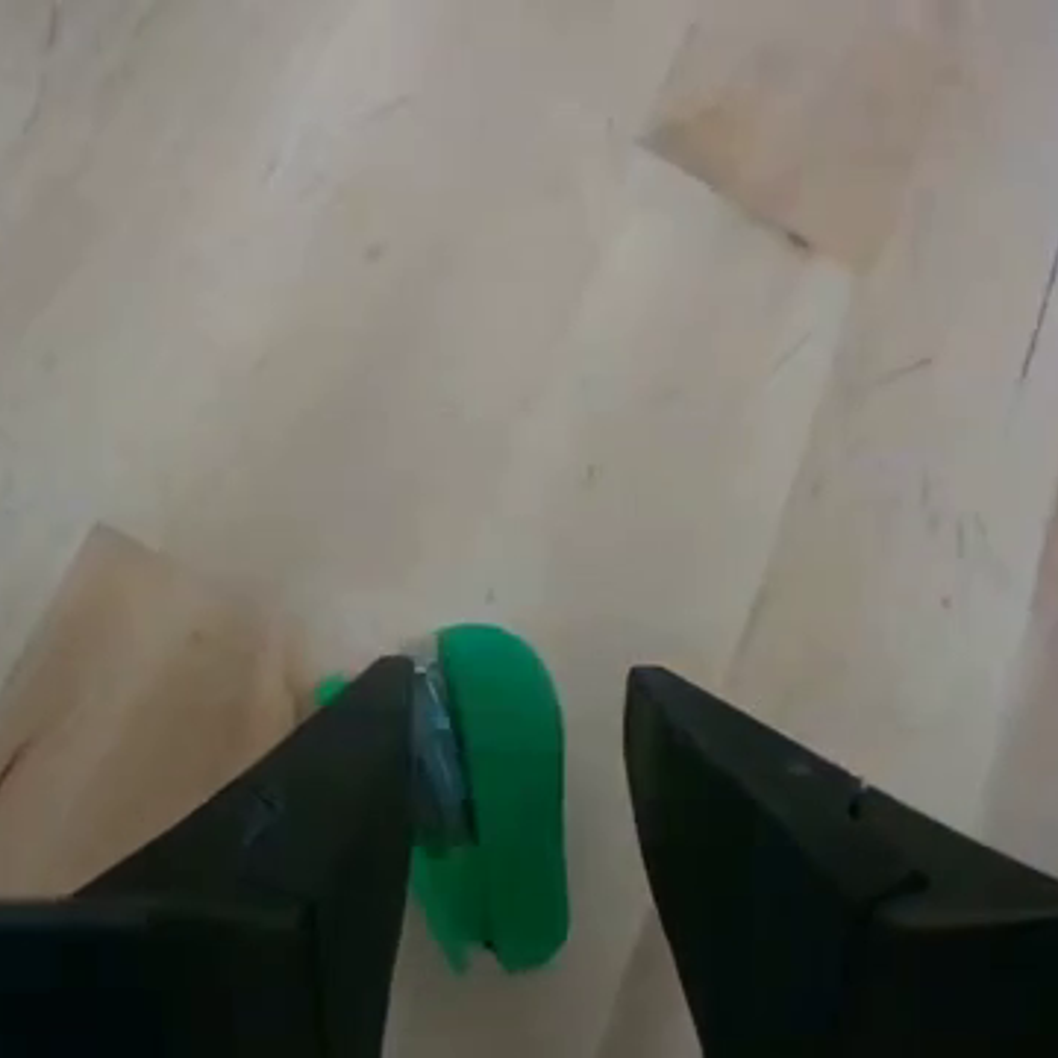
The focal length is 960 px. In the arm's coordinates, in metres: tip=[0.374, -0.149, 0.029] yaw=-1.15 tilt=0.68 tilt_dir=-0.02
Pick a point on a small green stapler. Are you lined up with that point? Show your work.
Small green stapler: at (495, 792)
Where the gripper would land if lowered vertically: (518, 704)
Offset right in the image ≈ -0.002 m
Offset up in the image ≈ -0.010 m
Image right, in the arm's axes = (cos(yaw), sin(yaw)) = (cos(-1.15), sin(-1.15)) = (0.408, -0.913)
Image up, in the arm's axes = (-sin(yaw), cos(yaw)) = (0.913, 0.408)
Move = offset right × image right + offset up × image up = -0.002 × (0.408, -0.913) + (-0.010) × (0.913, 0.408) = (-0.010, -0.002) m
Target = tip + move = (0.374, -0.149) + (-0.010, -0.002) = (0.364, -0.151) m
Length of the move = √((-0.010)² + (-0.002)²) = 0.010 m
Lined up (within 0.02 m)? 0.010 < 0.02, so yes
